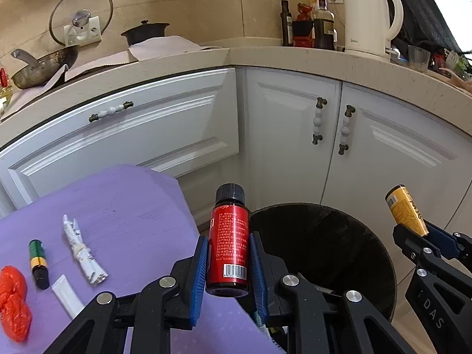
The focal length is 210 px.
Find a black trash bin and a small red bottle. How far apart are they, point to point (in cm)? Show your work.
Black trash bin: pixel (355, 234), depth: about 29.7 cm
Small red bottle: pixel (229, 244), depth: about 10.8 cm
Gap in the image plane: about 21.6 cm
Depth gap = 29.7 - 10.8 = 18.9 cm
Total distance = sqrt(gap in the image plane^2 + depth gap^2) = sqrt(21.6^2 + 18.9^2) = 28.7 cm
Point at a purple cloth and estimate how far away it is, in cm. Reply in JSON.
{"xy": [129, 206], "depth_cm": 25.1}
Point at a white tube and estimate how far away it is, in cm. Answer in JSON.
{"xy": [66, 295], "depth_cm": 14.0}
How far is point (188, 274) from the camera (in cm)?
8.3
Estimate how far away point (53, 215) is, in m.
0.242
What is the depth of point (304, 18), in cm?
63.3
